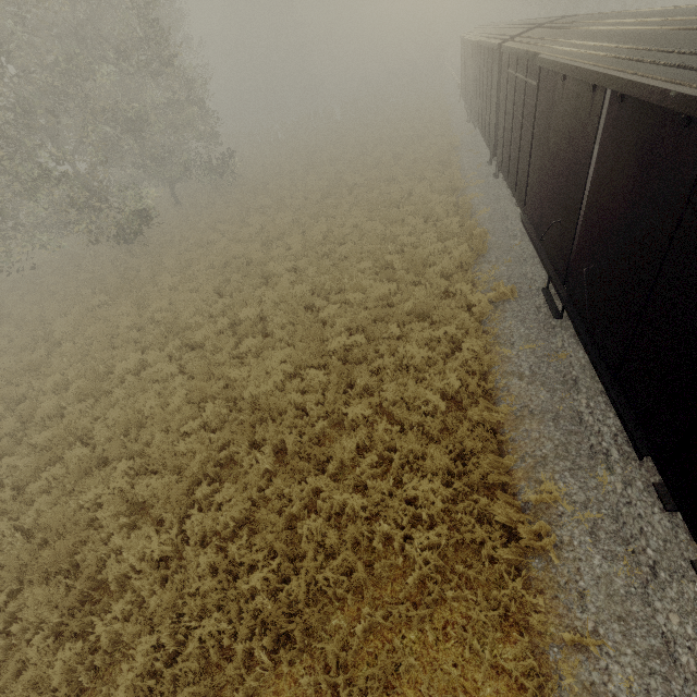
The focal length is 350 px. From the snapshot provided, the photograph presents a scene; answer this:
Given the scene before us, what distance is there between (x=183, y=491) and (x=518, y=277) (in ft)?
33.1

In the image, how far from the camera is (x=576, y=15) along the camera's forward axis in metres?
10.8

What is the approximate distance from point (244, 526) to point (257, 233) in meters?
15.2

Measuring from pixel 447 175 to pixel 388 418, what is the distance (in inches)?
603

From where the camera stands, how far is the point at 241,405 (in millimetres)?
8742

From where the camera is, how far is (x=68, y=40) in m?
16.5

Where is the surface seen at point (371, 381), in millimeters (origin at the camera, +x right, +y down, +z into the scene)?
(570, 808, 8477)

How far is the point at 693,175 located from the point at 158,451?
9.82 metres

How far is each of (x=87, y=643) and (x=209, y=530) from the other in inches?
88.1

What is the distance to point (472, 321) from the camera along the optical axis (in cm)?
934

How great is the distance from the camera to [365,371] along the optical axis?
28.0ft

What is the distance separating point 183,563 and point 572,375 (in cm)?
815

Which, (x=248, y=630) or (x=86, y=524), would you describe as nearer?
(x=248, y=630)

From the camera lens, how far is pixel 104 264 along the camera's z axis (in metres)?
18.6

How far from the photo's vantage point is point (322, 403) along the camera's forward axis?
27.7 feet

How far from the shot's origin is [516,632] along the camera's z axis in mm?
4738

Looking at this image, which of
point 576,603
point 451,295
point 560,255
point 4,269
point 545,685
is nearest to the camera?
point 545,685

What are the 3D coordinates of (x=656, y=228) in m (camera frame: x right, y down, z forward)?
(3.53, -1.38, 4.00)

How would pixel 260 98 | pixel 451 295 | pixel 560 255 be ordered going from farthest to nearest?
1. pixel 260 98
2. pixel 451 295
3. pixel 560 255

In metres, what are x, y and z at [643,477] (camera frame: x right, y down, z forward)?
(4.46, 1.95, 5.27)

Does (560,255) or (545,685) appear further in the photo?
(560,255)

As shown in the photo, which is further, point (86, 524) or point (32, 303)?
point (32, 303)

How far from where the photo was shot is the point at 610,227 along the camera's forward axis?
5.04 m
